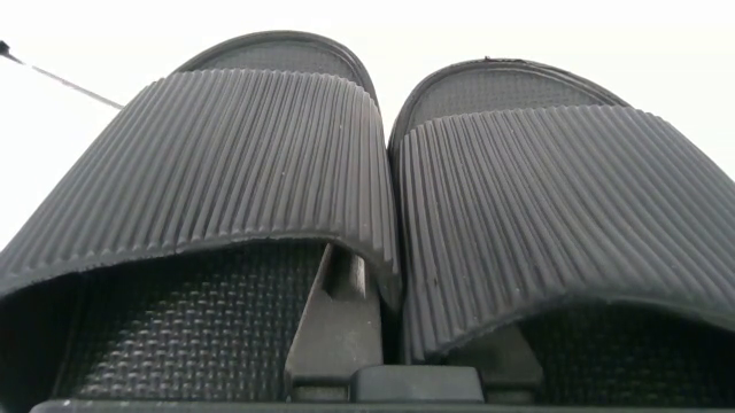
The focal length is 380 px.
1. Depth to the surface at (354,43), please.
359 mm
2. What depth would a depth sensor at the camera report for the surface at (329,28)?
376 mm
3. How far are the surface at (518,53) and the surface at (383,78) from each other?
135 mm
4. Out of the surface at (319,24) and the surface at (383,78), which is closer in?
The surface at (383,78)
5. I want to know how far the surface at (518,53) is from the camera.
349 mm
